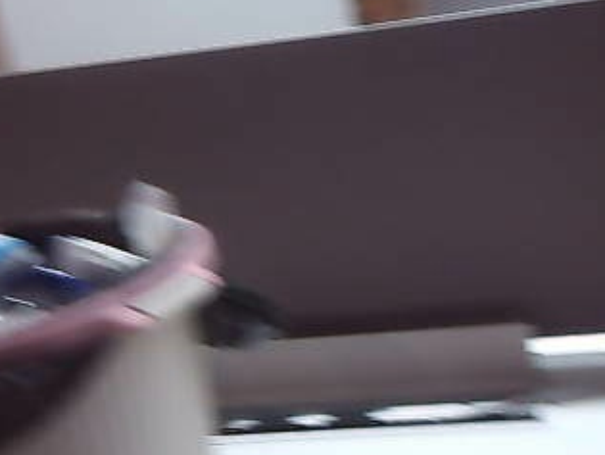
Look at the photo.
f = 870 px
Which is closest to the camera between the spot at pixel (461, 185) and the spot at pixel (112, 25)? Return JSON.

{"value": "spot at pixel (461, 185)"}

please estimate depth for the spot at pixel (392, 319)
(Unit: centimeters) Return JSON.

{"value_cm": 88.6}

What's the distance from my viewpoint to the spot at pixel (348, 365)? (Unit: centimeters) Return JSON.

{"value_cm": 86.8}

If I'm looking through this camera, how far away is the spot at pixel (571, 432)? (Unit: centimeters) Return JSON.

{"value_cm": 71.7}

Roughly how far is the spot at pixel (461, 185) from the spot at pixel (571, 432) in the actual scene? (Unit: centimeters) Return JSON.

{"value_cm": 25.3}

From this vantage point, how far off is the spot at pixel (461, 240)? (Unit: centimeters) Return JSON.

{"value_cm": 84.3}

